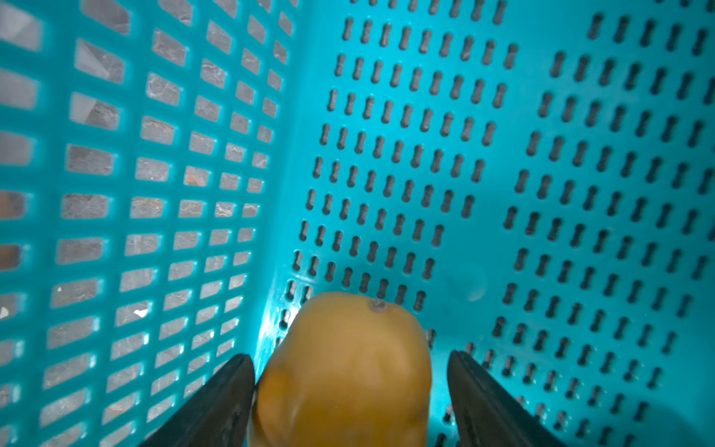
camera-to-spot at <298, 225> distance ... 4.9 inches
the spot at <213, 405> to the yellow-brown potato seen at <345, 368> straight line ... 1.5 inches
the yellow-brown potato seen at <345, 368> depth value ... 3.1 inches
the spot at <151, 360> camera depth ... 3.5 inches
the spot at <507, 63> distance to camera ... 4.1 inches
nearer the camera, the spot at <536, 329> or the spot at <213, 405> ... the spot at <213, 405>
